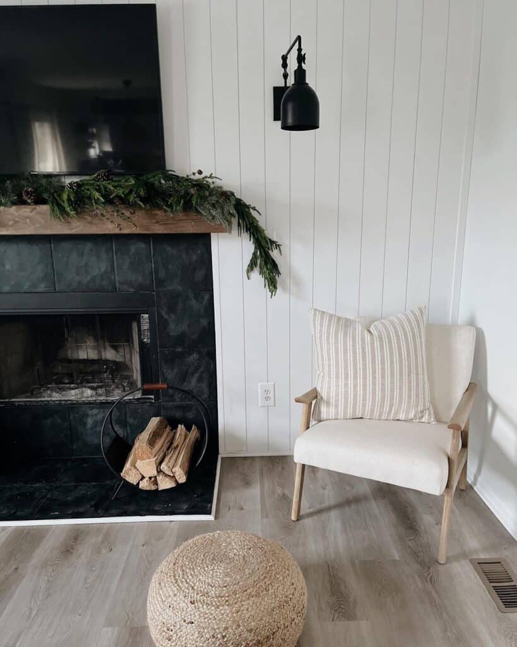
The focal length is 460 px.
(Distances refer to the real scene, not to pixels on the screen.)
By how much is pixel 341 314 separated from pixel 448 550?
1.20 m

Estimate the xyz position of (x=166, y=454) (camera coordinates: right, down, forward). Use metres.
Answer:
(-0.46, 0.66, 2.30)

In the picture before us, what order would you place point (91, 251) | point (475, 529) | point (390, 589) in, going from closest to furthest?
point (390, 589) < point (475, 529) < point (91, 251)

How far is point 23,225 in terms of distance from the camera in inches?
84.5

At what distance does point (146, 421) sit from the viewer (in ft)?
8.41

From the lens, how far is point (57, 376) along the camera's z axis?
8.54 ft

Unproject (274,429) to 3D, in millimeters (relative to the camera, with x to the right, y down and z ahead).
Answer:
(94, 606, 2602)

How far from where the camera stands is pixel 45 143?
86.2 inches

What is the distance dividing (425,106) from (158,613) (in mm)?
2406

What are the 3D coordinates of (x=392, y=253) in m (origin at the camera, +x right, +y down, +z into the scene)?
(0.71, -0.37, 2.42)

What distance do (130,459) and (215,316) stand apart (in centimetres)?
84

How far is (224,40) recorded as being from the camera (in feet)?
7.17

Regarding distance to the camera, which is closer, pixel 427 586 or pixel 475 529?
pixel 427 586

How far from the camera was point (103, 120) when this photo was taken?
2180mm

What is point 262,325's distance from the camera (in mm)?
2480

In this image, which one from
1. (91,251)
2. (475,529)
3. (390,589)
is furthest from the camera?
(91,251)

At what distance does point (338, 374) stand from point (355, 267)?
656 millimetres

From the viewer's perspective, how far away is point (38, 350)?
8.40ft

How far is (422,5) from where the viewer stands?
7.09ft

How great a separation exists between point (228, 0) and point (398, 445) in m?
2.14

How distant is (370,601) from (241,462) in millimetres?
1091

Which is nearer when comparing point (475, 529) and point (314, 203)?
point (475, 529)
